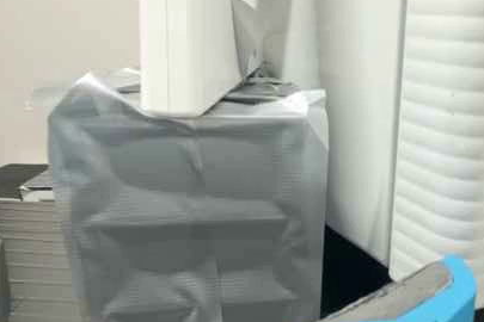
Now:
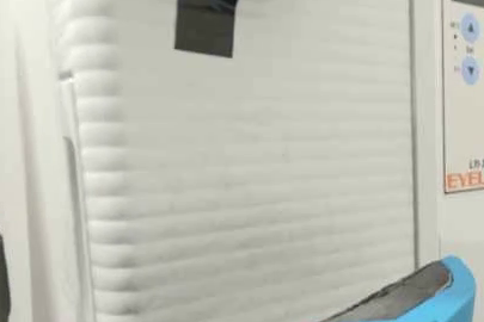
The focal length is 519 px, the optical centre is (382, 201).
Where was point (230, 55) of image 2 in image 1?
out of view
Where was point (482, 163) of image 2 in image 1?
out of view
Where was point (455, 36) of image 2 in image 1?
out of view
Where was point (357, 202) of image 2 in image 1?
out of view
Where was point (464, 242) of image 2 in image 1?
out of view
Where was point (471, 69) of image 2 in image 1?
out of view
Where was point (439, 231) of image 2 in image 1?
out of view
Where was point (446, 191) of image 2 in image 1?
out of view
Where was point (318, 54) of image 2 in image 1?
out of view
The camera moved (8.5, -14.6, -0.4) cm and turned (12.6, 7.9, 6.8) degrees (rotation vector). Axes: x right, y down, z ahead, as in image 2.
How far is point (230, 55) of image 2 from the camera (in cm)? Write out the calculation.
In image 1: out of view, so can't triangulate
Depth by eye ≈ 14.4 cm
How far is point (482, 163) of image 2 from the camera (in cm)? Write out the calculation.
In image 1: out of view, so can't triangulate
Depth by eye ≈ 20.7 cm
